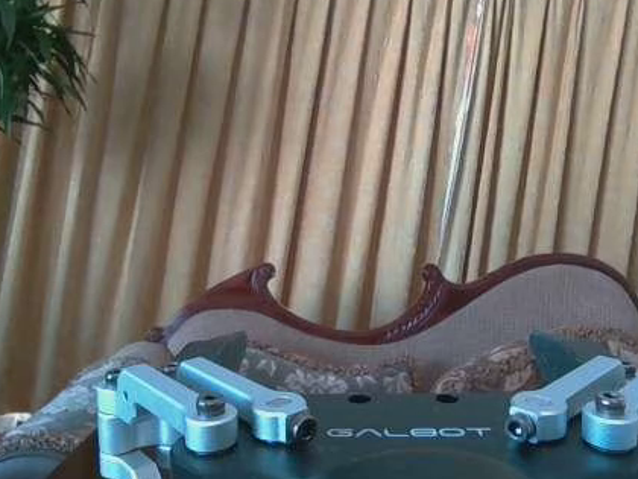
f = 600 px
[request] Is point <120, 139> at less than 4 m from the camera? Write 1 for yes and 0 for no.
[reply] 1
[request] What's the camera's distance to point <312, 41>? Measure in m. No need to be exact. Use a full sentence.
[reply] From the viewpoint of this photo, point <312, 41> is 2.5 m away.
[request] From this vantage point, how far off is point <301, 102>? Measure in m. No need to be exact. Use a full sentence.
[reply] Along the camera's viewing axis, point <301, 102> is 2.5 m out.
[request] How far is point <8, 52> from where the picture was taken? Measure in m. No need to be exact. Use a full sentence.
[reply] The image puts point <8, 52> at a depth of 1.8 m.
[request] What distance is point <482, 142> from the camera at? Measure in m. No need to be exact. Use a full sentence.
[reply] Point <482, 142> has a depth from the camera of 2.6 m.
